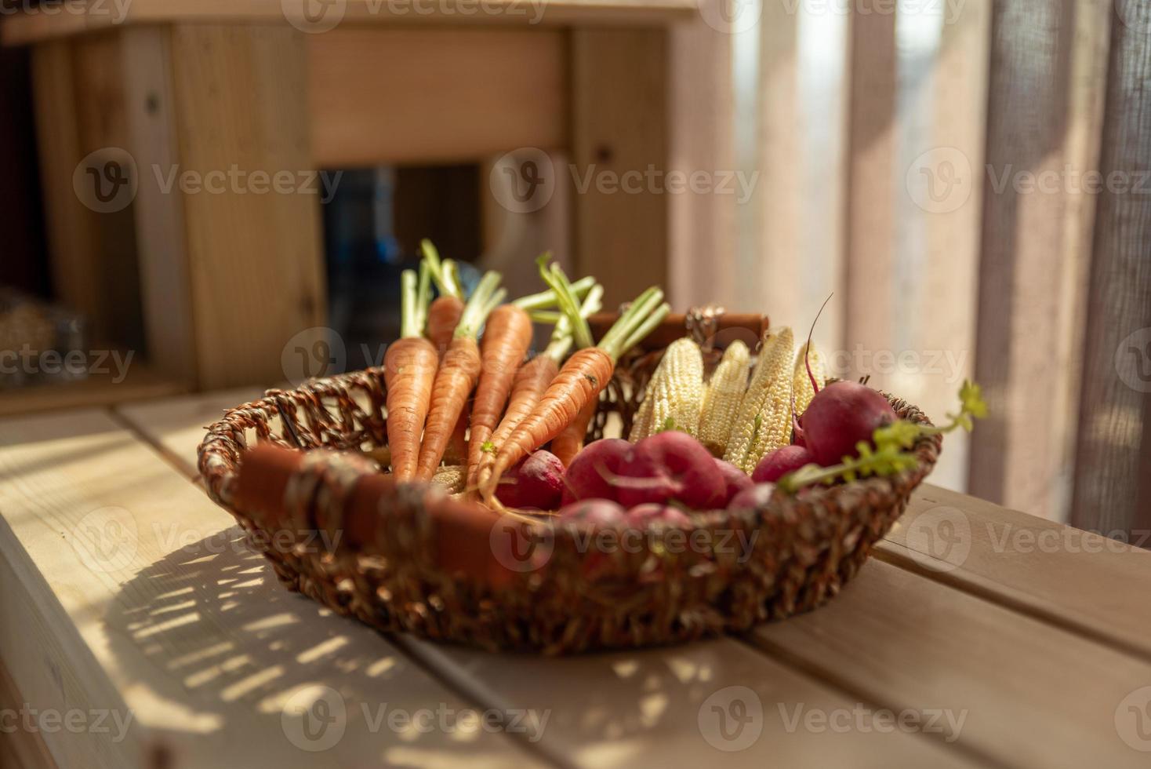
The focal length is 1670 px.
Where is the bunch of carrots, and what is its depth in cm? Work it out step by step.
Location: (495, 369)
Endpoints: (389, 416), (661, 300)
Size in pixels = √((661 − 389)² + (416 − 300)²) = 296 px
True size ≈ 16.4 cm
Depth = focal length × true size ÷ size in pixels = 1670 × 16.4 ÷ 296 = 92.5 cm
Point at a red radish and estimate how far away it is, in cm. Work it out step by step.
Location: (671, 472)
Endpoints: (619, 468), (723, 478)
Size in pixels = √((723 − 619)² + (478 − 468)²) = 104 px
True size ≈ 4.6 cm
Depth = focal length × true size ÷ size in pixels = 1670 × 4.6 ÷ 104 = 73.9 cm
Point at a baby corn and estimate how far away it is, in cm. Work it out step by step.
Location: (764, 404)
Endpoints: (745, 471), (786, 328)
Size in pixels = √((786 − 745)² + (471 − 328)²) = 149 px
True size ≈ 7.6 cm
Depth = focal length × true size ÷ size in pixels = 1670 × 7.6 ÷ 149 = 85.2 cm
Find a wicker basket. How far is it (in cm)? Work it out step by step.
Location: (545, 559)
Endpoints: (211, 495), (861, 559)
Size in pixels = √((861 − 211)² + (559 − 495)²) = 653 px
True size ≈ 27.5 cm
Depth = focal length × true size ÷ size in pixels = 1670 × 27.5 ÷ 653 = 70.3 cm
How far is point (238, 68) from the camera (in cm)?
120.1
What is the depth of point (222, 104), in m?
1.197
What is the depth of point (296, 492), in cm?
68.8
